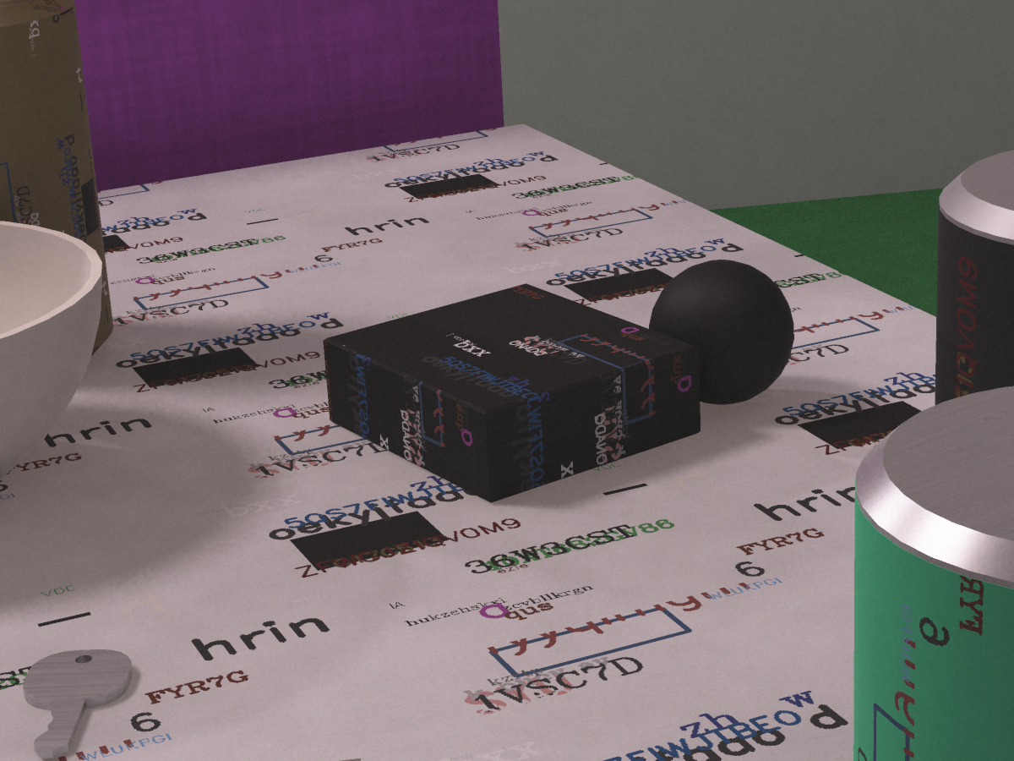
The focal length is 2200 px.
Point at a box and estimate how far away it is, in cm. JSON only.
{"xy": [512, 389], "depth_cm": 59.9}
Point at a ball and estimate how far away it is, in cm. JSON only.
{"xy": [728, 327], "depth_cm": 63.0}
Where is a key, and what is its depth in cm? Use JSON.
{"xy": [73, 691], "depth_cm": 50.0}
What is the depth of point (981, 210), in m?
0.409
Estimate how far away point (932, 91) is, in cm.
412.0
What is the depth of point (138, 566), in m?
0.568
